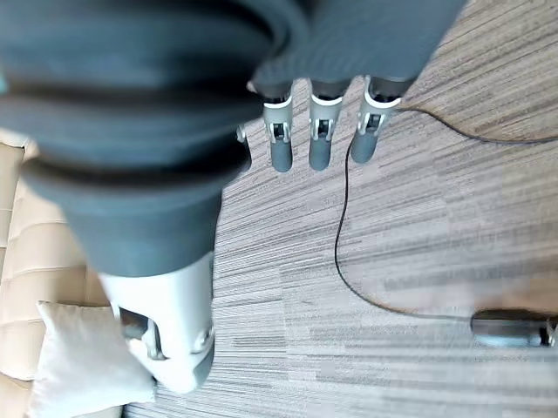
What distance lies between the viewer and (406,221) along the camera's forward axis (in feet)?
2.089

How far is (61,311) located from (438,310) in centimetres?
118.4

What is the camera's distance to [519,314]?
1.637 ft

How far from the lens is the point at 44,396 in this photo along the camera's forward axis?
0.889 m

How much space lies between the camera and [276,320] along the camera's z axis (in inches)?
32.25

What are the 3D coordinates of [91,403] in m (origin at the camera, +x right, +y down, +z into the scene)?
(-0.600, 0.624, 0.949)

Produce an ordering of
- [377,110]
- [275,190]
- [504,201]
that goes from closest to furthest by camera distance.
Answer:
[377,110] → [504,201] → [275,190]

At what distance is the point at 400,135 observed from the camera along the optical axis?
0.669 m

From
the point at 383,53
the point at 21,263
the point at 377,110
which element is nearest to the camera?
the point at 383,53

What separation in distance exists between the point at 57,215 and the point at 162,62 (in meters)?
1.426

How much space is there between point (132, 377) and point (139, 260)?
124.3 cm

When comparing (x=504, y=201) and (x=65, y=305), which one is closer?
(x=504, y=201)

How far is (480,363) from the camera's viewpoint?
52.8 cm

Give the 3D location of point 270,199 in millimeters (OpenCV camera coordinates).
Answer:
(14, -74, 896)

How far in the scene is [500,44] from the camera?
565mm

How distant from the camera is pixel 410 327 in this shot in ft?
1.991

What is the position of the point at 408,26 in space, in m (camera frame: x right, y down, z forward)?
(0.029, -0.041, 0.057)

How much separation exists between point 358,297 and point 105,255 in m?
0.702

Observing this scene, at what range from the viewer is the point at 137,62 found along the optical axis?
0.125 feet

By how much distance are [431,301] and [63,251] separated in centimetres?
130.9

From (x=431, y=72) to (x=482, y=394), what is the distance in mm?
686

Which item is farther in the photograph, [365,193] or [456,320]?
[365,193]

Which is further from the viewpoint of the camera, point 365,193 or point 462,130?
point 365,193
